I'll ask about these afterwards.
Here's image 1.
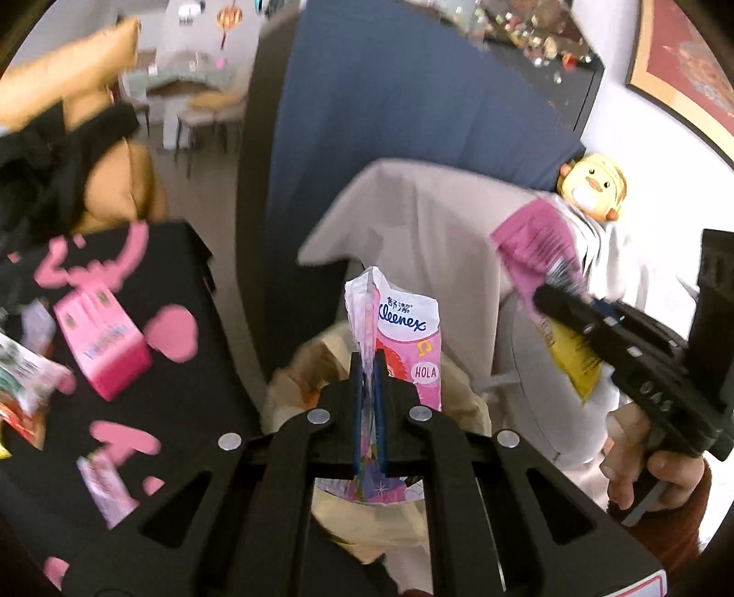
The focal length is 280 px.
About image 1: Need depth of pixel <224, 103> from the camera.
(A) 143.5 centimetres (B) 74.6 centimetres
A
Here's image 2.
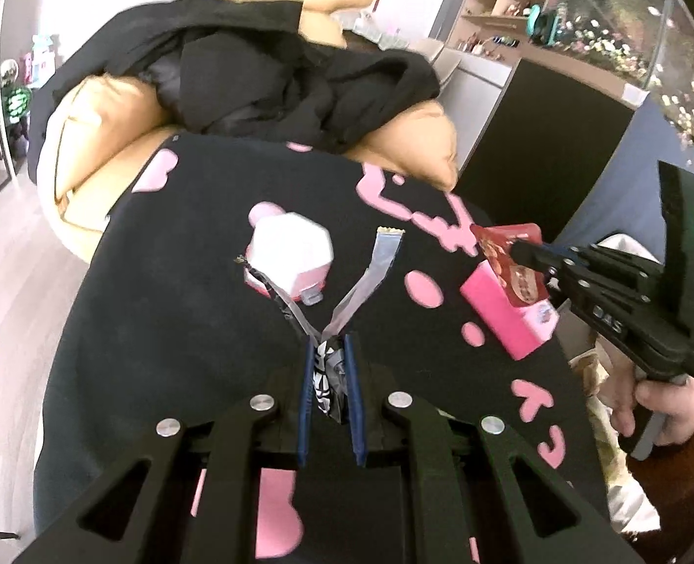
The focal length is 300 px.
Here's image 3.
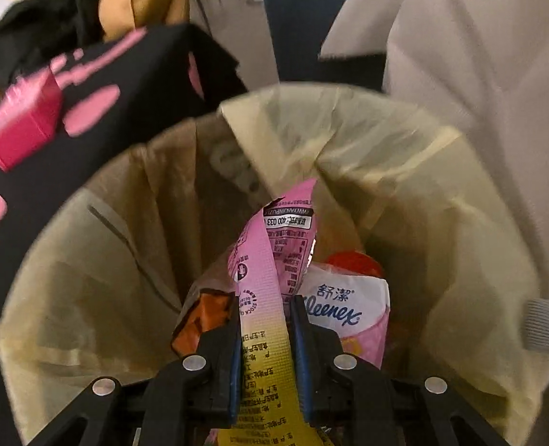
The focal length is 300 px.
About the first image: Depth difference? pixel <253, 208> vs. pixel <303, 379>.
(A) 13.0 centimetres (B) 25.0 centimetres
B
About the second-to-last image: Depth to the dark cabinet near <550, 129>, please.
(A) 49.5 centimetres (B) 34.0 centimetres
A
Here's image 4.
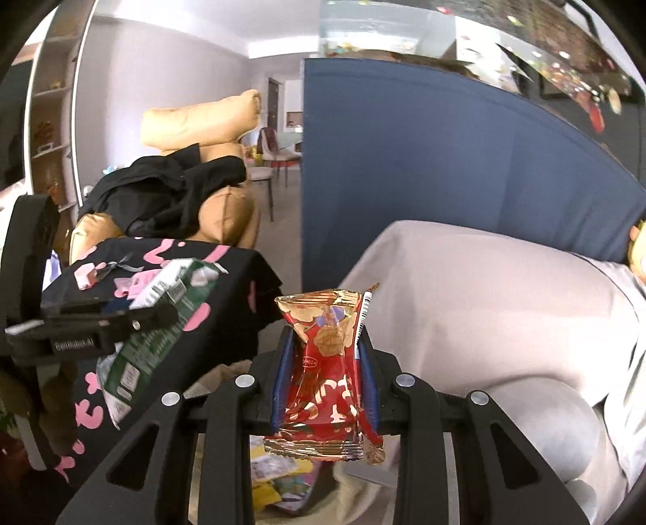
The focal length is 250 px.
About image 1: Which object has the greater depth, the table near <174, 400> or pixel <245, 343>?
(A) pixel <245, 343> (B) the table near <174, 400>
A
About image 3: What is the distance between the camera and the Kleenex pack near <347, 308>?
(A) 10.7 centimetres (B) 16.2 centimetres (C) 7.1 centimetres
A
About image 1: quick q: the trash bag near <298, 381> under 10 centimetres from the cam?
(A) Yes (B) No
B
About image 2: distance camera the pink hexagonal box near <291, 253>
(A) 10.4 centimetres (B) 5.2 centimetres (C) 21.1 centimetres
C
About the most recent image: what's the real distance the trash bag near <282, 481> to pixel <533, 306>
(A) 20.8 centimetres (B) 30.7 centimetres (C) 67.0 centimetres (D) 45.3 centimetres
B
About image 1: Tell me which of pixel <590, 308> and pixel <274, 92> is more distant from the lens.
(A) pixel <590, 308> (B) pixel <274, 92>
B
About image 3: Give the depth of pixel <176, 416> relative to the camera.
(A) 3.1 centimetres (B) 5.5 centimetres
B
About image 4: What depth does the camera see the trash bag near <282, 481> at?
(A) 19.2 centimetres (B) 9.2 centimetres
A
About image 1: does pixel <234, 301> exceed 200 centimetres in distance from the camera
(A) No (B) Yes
A
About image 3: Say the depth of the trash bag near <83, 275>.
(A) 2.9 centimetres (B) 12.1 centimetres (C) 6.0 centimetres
B
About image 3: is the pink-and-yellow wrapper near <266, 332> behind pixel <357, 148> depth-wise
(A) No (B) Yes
A
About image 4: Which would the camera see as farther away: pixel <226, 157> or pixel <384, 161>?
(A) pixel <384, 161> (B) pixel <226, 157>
B
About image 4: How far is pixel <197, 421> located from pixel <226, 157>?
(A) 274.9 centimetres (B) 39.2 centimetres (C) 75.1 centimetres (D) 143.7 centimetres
C
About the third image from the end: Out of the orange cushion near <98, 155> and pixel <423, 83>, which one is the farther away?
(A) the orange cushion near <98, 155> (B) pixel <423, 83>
B
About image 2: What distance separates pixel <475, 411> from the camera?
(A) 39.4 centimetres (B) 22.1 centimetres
B
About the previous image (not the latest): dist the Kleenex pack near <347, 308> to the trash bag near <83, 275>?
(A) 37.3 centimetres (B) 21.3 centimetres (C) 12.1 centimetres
C
